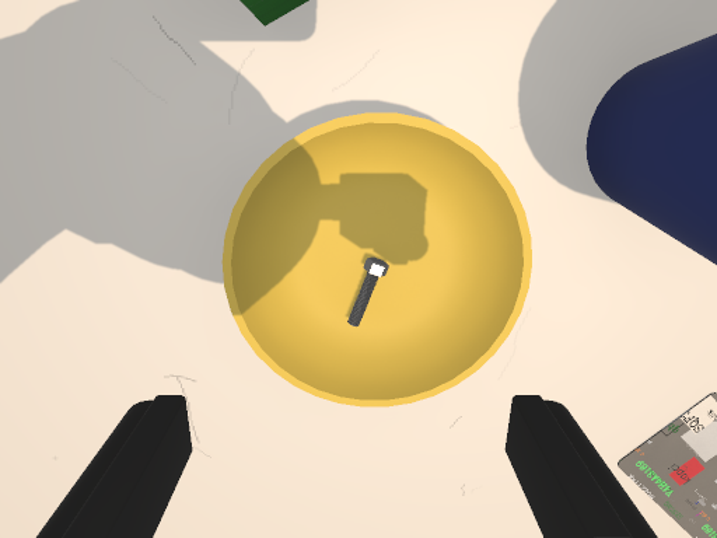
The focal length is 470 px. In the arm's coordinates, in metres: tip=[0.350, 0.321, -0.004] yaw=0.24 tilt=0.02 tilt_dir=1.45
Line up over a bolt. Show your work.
Bolt: pixel (367, 287)
Where the gripper would land: (348, 281)
Offset right in the image ≈ 0.007 m
Offset up in the image ≈ -0.001 m
Image right, in the arm's axes = (cos(yaw), sin(yaw)) = (cos(0.24), sin(0.24)) = (0.971, 0.238)
Image up, in the arm's axes = (-sin(yaw), cos(yaw)) = (-0.238, 0.971)
Move = offset right × image right + offset up × image up = 0.007 × (0.971, 0.238) + (-0.001) × (-0.238, 0.971) = (0.007, 0.001) m
Goal = tip + move = (0.350, 0.321) + (0.007, 0.001) = (0.357, 0.322) m
Length of the move = √(0.007² + 0.001²) = 0.007 m
Lined up before moving (within 0.02 m)? 0.007 < 0.02, so yes
